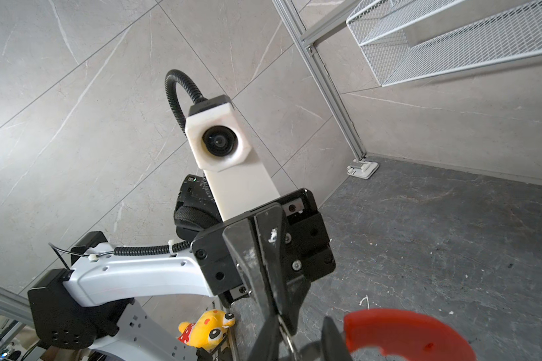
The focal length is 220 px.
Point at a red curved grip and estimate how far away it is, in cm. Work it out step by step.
Position in the image: (398, 334)
Edges: (405, 358), (417, 313)
Apparent span = √((417 − 405)² + (358 − 313)²) = 47 px
Real span ≈ 2.1 cm
Distance from the camera = focal length × real span / apparent span = 220 × 2.1 / 47 = 9.8 cm
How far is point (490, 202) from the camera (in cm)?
46.0
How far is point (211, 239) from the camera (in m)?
0.159
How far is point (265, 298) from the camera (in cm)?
11.0
